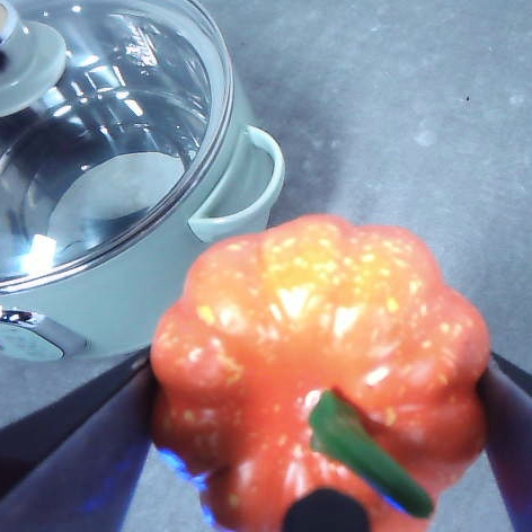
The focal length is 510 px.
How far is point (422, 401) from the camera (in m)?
0.106
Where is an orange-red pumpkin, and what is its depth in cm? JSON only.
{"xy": [320, 373], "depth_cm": 10.4}
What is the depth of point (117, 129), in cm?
42.7
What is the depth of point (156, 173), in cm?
43.3
